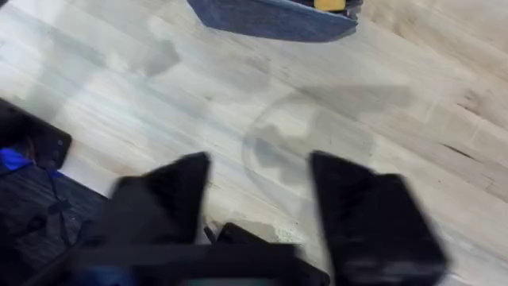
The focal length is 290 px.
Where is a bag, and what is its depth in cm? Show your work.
Location: (273, 18)
Endpoints: (201, 21), (357, 21)
Size in the image = 357 − 201 = 156 px
Physical size ≈ 21.7 cm
Distance = focal length × physical size / size in the image = 290 × 21.7 / 156 = 40.3 cm
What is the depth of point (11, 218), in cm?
153.2
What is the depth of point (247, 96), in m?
0.454
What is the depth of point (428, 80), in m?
0.424
